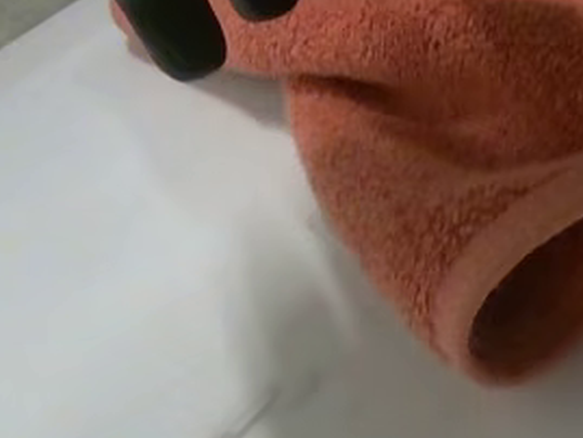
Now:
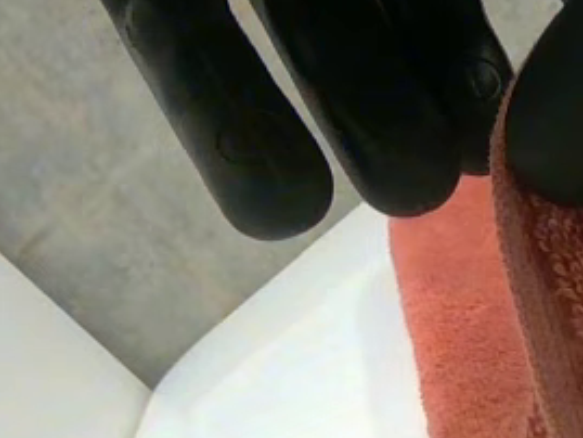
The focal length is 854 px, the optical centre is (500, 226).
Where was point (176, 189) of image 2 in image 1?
out of view
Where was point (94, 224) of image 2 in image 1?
out of view
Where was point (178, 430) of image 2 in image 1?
out of view
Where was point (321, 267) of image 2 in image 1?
[10, 68]
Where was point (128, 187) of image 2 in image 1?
out of view
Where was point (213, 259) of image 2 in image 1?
out of view
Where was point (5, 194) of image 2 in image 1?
out of view
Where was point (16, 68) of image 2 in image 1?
out of view
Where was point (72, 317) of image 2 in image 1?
out of view
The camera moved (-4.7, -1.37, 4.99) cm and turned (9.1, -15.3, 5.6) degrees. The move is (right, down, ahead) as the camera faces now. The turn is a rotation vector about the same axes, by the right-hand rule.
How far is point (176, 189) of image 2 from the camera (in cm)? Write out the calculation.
Match in image 1: out of view, so can't triangulate
Estimated depth: about 64.2 cm
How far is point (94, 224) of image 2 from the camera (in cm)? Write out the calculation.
Match in image 1: out of view, so can't triangulate
Estimated depth: about 63.6 cm
